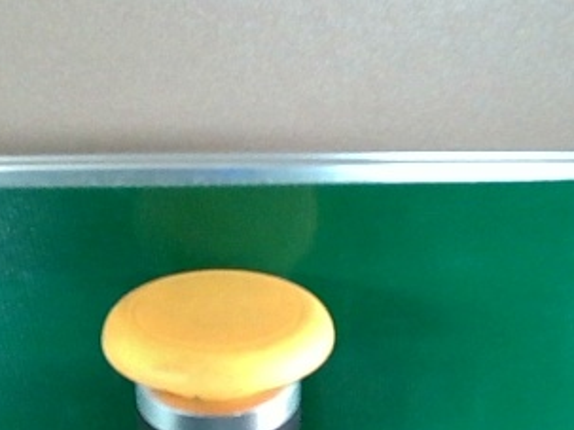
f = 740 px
Q: distance between the point at (421,374) and the point at (266,31), in centimeters? Just the number.
Answer:
10.2
Which is farther out, the point at (131,21) or the point at (283,376)?
Answer:
point at (131,21)
camera to the point at (266,31) distance pls
(in centimeters) Just the number.
Answer:
20.1
From where the camera sits, does the point at (220,262) lie nearer than the point at (529,93)?
Answer:
Yes.
Say which is nearer to the lens: the point at (279,112) or the point at (421,374).
Answer:
point at (421,374)
What is the distance between the point at (279,112) and the point at (131,21), measured point to point, in centimeters? Just the number.
Answer:
4.5
